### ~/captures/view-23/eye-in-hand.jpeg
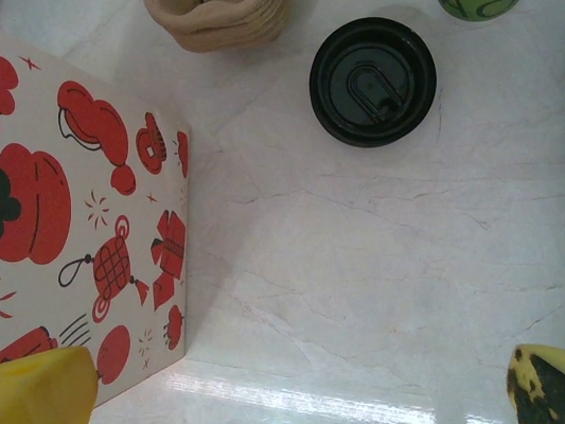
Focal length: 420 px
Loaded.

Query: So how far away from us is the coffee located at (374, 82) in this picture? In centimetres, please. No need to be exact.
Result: Around 31 cm.
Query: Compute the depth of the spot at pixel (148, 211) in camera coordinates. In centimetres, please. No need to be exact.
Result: Around 30 cm.
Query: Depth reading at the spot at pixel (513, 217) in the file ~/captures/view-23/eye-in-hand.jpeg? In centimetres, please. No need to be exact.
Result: Around 30 cm.
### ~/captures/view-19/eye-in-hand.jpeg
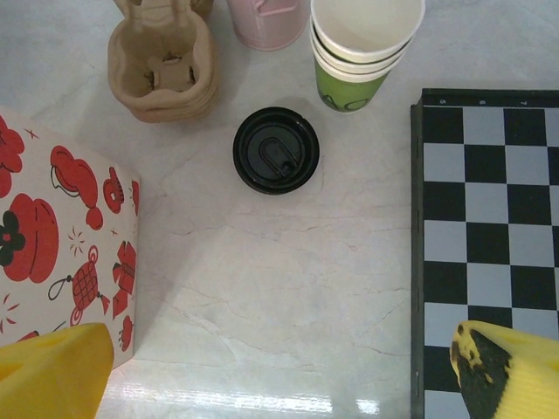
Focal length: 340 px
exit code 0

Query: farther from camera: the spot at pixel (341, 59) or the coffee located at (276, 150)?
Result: The coffee located at (276, 150).
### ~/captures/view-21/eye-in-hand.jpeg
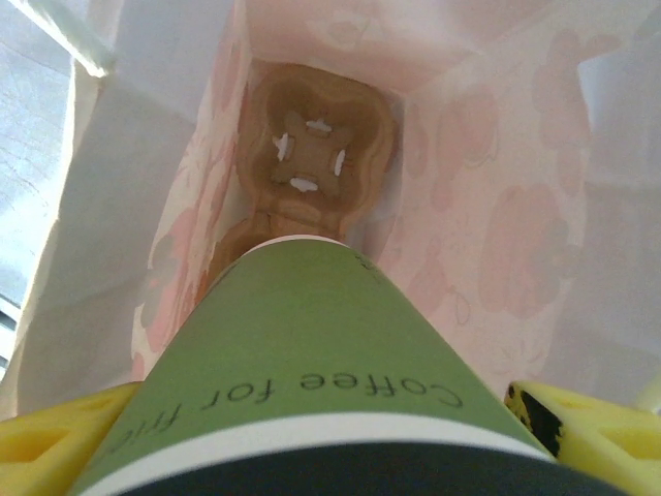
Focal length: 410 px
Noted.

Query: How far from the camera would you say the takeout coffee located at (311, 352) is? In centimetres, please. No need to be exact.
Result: Around 6 cm.
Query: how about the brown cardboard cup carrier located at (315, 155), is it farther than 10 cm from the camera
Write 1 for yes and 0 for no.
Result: 1
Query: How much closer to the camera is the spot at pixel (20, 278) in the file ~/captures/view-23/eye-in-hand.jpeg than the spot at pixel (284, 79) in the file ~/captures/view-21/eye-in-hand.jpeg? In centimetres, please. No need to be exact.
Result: 9 cm.
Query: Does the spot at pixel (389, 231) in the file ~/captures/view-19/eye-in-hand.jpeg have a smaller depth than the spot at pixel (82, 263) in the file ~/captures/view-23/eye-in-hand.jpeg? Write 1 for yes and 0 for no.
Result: 0
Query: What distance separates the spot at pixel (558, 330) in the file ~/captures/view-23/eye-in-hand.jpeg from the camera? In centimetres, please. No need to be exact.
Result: Around 29 cm.
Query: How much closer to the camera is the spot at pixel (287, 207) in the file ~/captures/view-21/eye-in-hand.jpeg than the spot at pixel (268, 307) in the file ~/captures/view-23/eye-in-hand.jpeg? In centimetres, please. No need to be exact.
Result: 5 cm.
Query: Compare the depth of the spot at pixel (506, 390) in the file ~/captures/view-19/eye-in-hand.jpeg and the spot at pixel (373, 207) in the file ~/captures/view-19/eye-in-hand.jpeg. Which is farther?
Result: The spot at pixel (373, 207) in the file ~/captures/view-19/eye-in-hand.jpeg.
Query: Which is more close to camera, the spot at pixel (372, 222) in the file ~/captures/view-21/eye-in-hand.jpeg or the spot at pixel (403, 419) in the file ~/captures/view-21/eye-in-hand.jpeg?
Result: The spot at pixel (403, 419) in the file ~/captures/view-21/eye-in-hand.jpeg.
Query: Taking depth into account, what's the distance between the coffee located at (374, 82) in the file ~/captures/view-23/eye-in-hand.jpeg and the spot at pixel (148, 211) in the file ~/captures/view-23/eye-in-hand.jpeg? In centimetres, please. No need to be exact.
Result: Around 19 cm.
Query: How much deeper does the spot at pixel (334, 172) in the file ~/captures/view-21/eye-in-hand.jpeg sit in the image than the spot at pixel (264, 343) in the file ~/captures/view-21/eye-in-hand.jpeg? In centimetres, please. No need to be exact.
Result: Around 25 cm.
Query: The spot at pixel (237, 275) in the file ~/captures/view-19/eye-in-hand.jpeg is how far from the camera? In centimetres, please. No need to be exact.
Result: Around 38 cm.
